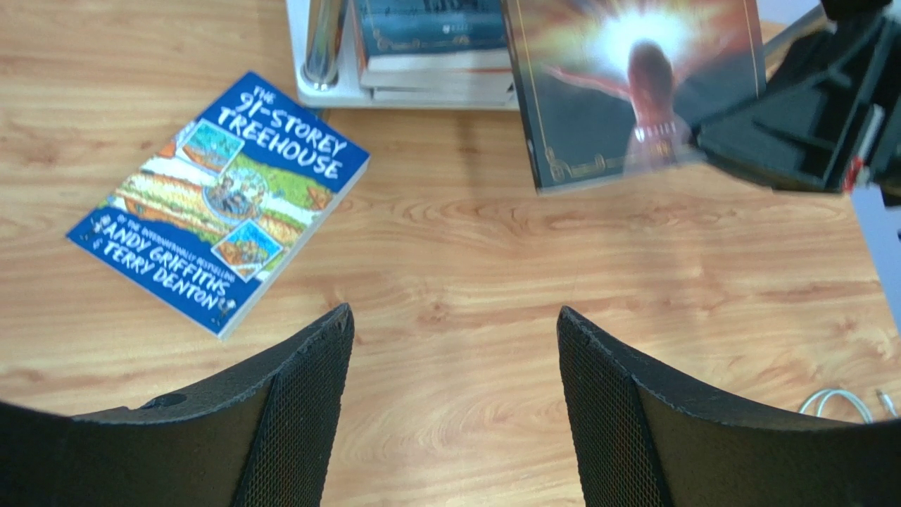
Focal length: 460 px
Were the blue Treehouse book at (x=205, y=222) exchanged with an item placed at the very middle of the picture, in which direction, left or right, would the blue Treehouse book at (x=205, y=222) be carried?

right

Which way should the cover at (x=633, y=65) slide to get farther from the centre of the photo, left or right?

right

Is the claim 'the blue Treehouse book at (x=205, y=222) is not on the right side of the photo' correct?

yes

